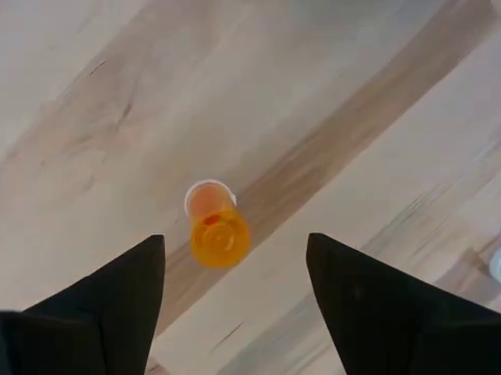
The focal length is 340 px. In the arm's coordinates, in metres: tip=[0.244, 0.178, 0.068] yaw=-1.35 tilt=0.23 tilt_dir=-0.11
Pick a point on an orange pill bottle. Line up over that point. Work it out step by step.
Orange pill bottle: pixel (217, 231)
Where the gripper would land: (232, 236)
Gap right in the picture ≈ -0.007 m
Gap up in the picture ≈ 0.003 m
Picture right, in the arm's axes = (cos(yaw), sin(yaw)) = (cos(-1.35), sin(-1.35)) = (0.219, -0.976)
Picture up, in the arm's axes = (-sin(yaw), cos(yaw)) = (0.976, 0.219)
Move = gap right × picture right + gap up × picture up = -0.007 × (0.219, -0.976) + 0.003 × (0.976, 0.219) = (0.001, 0.007) m
New position = tip + move = (0.244, 0.178) + (0.001, 0.007) = (0.245, 0.185) m
Distance to move = √(0.001² + 0.007²) = 0.007 m
Already lined up (within 0.02 m)? 0.007 < 0.02, so yes
